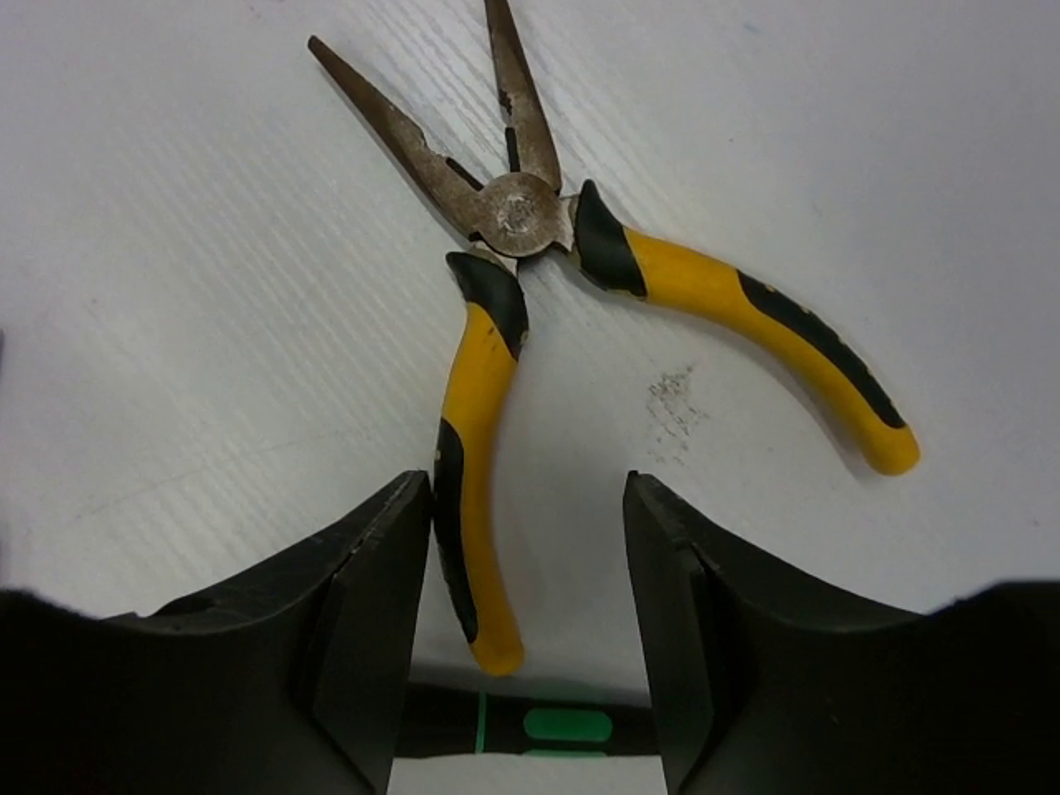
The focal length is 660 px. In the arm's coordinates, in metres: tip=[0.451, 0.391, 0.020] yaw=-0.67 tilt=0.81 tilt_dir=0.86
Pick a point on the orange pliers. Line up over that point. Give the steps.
Orange pliers: pixel (514, 216)
Where the gripper would land: (523, 480)
Error right in the image: about -0.003 m
Error up in the image: about 0.060 m
Image right, in the arm's axes = (cos(yaw), sin(yaw)) = (cos(-0.67), sin(-0.67)) = (0.784, -0.621)
Image up, in the arm's axes = (-sin(yaw), cos(yaw)) = (0.621, 0.784)
Move = error right * image right + error up * image up = -0.003 * (0.784, -0.621) + 0.060 * (0.621, 0.784) = (0.035, 0.049) m
New position = tip + move = (0.451, 0.391) + (0.035, 0.049) = (0.486, 0.440) m
Distance to move = sqrt(0.035^2 + 0.049^2) = 0.060 m
Lined up before the move (within 0.02 m)? 0.060 >= 0.02, so no
